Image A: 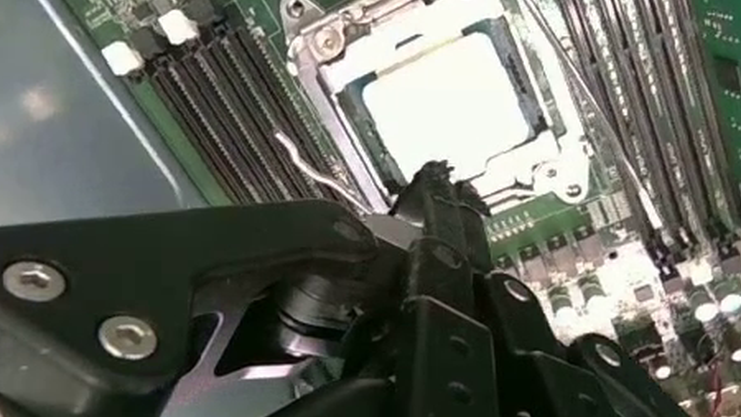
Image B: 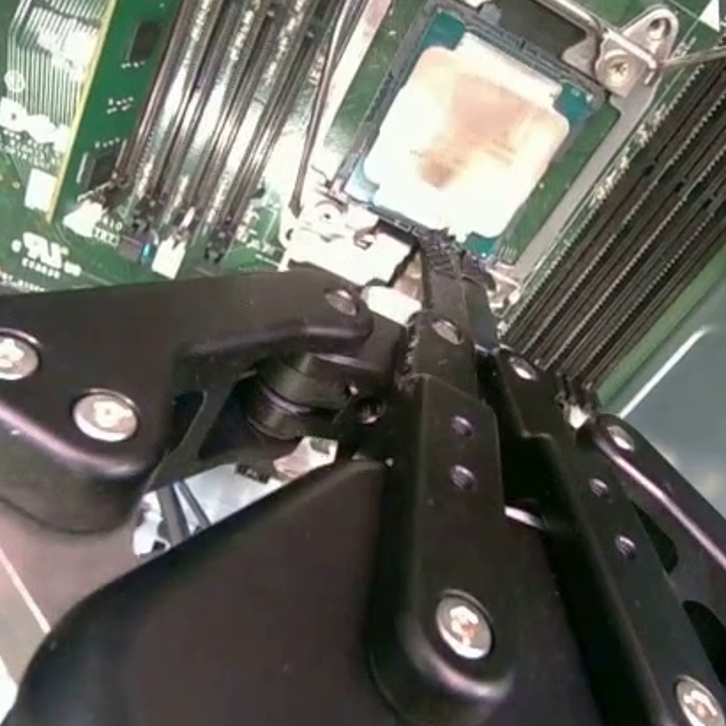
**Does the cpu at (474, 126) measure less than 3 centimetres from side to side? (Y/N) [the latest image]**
N

